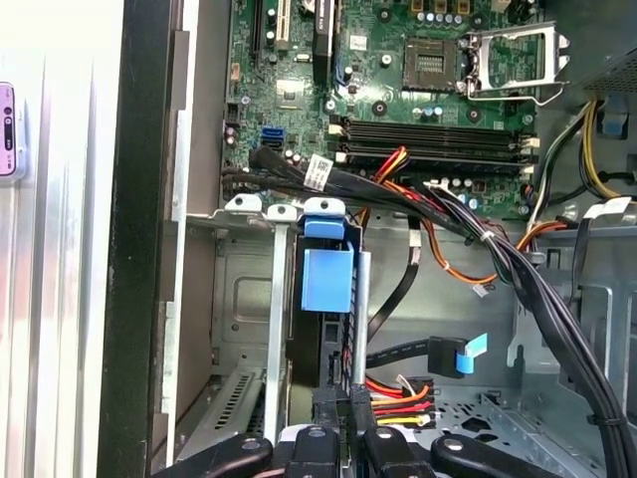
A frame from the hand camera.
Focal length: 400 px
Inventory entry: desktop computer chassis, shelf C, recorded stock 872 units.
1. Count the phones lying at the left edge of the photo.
There is one phone at the left edge.
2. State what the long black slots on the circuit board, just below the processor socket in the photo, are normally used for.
Holding memory modules.
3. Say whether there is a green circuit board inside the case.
Yes, there is.
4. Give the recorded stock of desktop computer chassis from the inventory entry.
The recorded stock is 872 units.
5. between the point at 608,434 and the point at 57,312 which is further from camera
the point at 57,312
